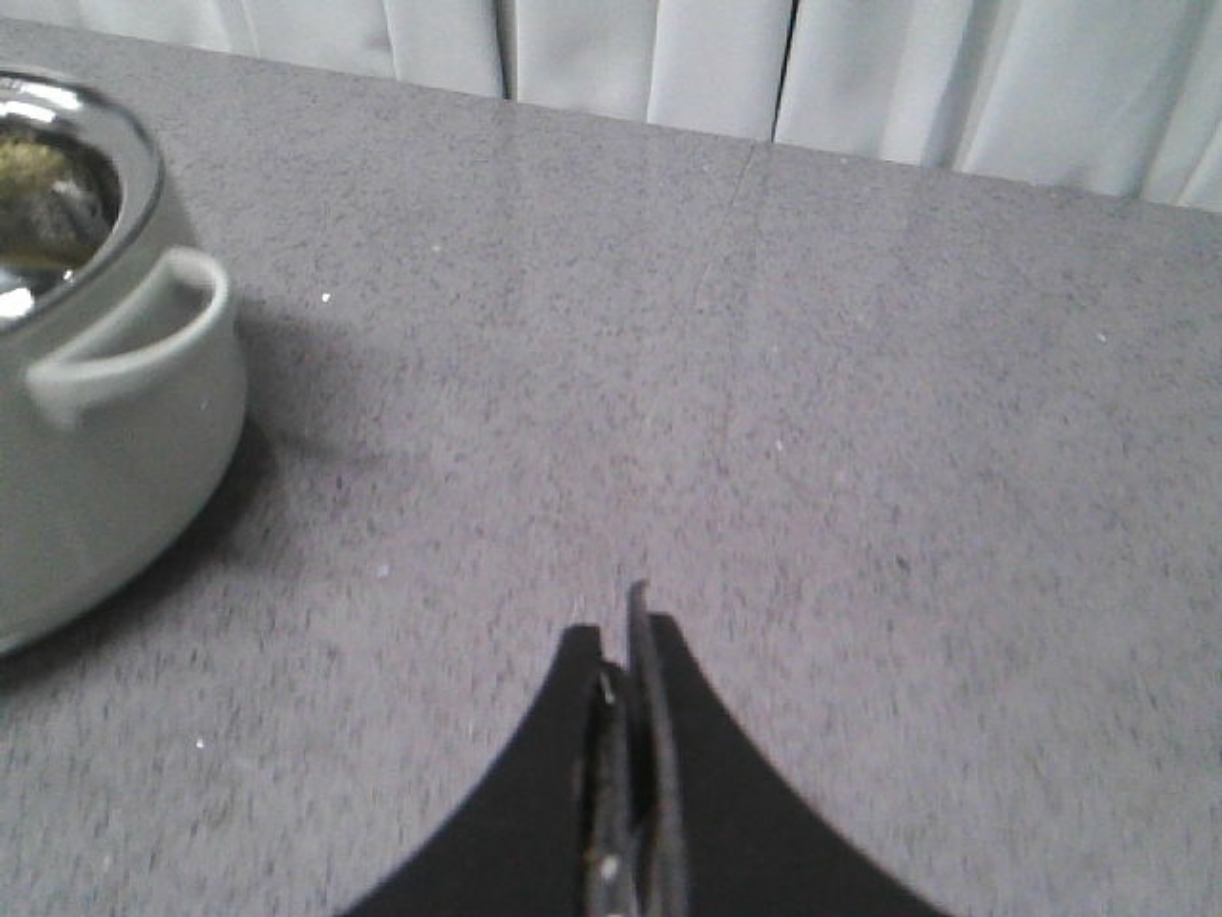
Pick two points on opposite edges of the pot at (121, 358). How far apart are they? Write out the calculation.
True size ≈ 17.6 cm
Edge pixels: (123, 109), (123, 581)
Apparent size = 581 − 109 = 472 px
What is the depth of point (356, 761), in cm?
32.4
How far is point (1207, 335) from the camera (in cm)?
52.3
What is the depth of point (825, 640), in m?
0.37
